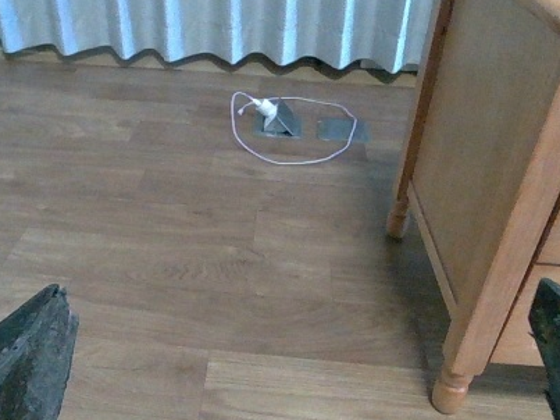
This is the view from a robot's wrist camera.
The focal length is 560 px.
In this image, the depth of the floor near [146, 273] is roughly 92 cm.
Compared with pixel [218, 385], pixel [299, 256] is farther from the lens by 24 cm.
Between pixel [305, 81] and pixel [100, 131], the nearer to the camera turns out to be pixel [100, 131].
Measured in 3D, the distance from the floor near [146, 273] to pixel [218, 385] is 26 cm.
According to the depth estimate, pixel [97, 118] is 136 cm from the camera.
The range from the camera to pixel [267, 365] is 78 cm.
